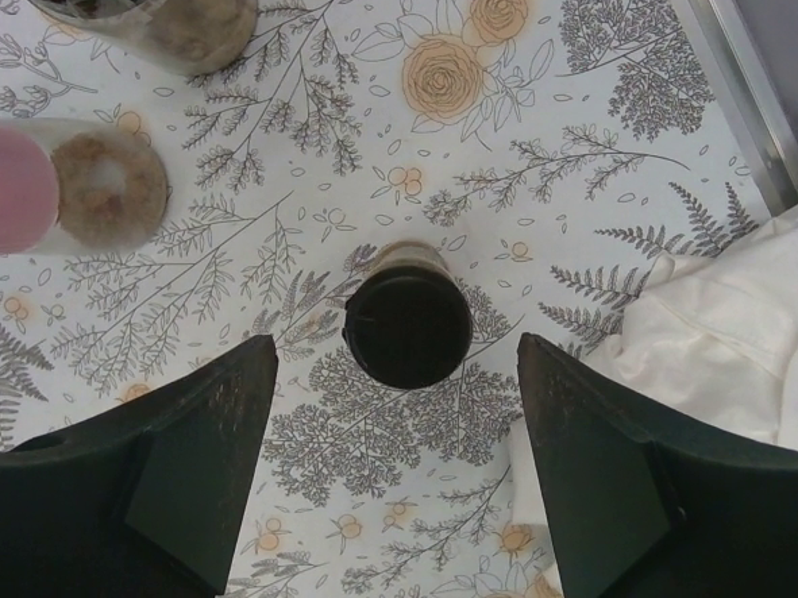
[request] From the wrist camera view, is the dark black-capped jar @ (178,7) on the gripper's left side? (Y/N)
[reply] Y
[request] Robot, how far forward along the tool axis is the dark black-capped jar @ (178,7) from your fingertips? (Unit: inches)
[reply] 4.5 inches more.
